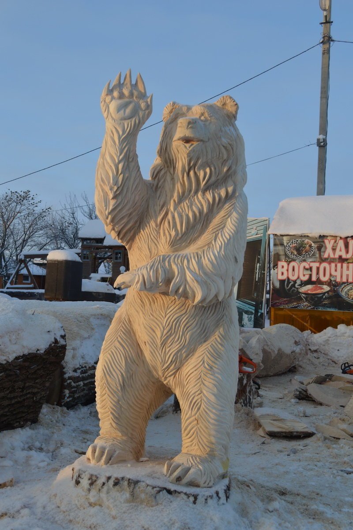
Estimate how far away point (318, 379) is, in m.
6.24
